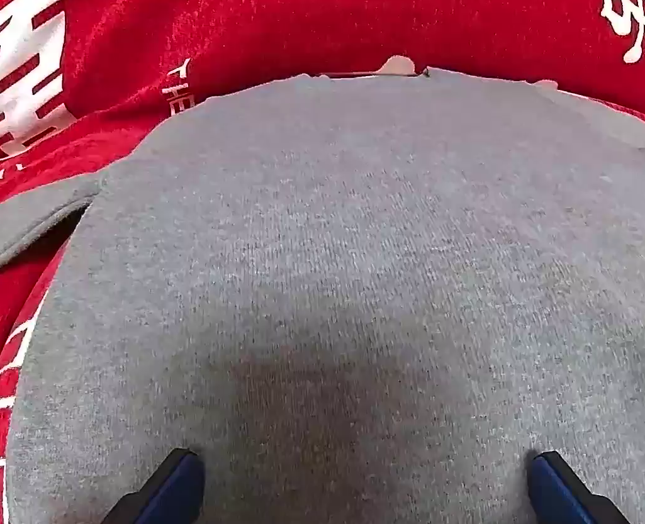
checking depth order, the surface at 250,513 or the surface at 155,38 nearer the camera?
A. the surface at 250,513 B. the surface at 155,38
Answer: A
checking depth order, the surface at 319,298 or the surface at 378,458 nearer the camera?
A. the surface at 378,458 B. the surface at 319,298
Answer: A
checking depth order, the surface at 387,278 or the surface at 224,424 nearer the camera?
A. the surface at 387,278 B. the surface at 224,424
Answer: B
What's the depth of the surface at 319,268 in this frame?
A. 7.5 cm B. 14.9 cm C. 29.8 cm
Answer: B
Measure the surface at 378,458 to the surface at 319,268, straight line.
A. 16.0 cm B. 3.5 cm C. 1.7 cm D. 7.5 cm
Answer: D
